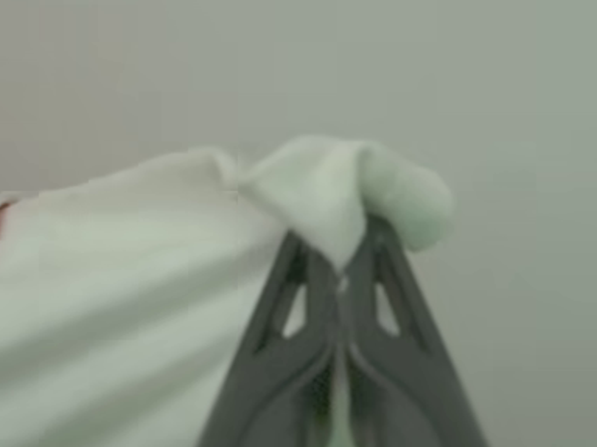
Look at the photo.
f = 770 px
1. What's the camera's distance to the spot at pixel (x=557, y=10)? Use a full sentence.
The z-distance from the camera to the spot at pixel (x=557, y=10) is 233 millimeters.
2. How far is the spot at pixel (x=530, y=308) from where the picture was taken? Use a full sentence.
The camera's distance to the spot at pixel (x=530, y=308) comes out to 283 millimeters.
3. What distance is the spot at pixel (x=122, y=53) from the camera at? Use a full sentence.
In camera coordinates, the spot at pixel (x=122, y=53) has a depth of 254 millimeters.
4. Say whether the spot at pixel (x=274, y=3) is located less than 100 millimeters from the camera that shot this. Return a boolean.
false
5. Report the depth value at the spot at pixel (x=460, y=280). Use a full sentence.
The camera's distance to the spot at pixel (x=460, y=280) comes out to 281 millimeters.
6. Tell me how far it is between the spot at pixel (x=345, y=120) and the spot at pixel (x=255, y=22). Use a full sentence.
The 3D distance between the spot at pixel (x=345, y=120) and the spot at pixel (x=255, y=22) comes to 44 millimeters.
